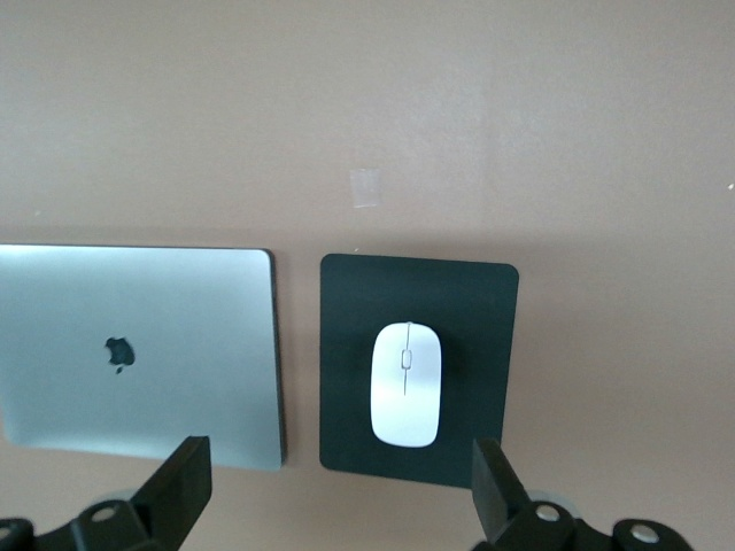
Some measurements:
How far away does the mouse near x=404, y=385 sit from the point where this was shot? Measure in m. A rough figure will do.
Roughly 0.37 metres.
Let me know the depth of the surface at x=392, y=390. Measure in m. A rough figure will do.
Looks like 0.37 metres.
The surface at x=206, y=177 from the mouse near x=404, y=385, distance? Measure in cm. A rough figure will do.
It's about 24 centimetres.
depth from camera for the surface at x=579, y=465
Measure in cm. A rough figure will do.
Its depth is about 38 centimetres.
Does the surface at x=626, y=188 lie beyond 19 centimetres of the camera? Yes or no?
Yes
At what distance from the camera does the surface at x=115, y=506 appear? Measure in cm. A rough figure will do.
Depth: 11 centimetres.
